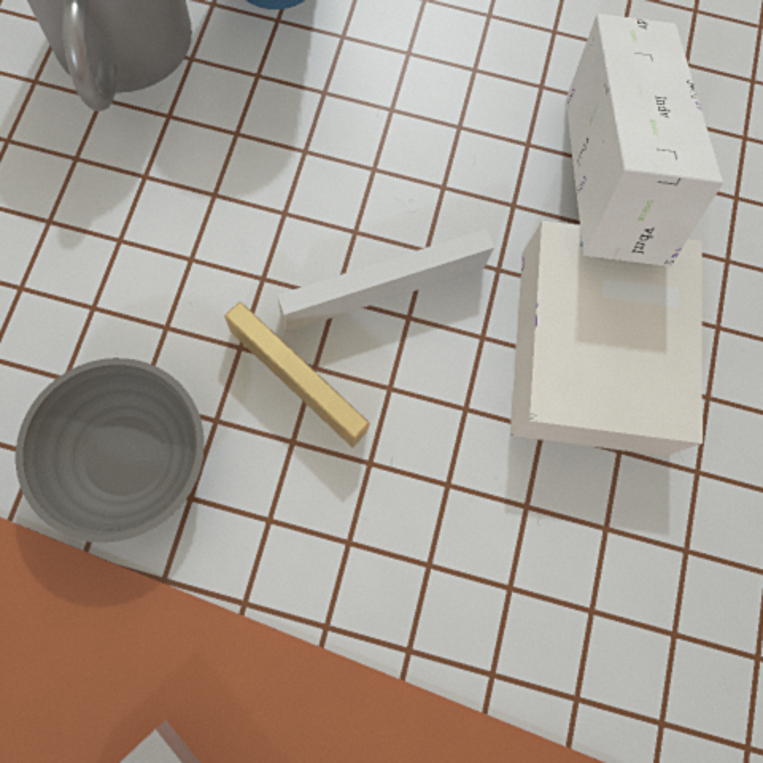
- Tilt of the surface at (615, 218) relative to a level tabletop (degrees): 70
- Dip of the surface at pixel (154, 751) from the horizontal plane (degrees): 0
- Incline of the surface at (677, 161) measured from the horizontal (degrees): 20
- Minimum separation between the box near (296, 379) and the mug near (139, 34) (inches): 5
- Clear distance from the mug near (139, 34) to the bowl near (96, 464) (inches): 5
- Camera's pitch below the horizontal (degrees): 74
